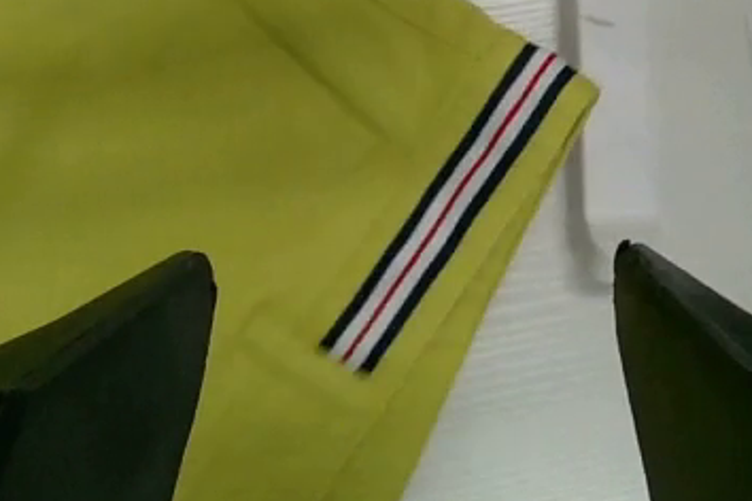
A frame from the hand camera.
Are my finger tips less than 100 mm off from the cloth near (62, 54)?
No
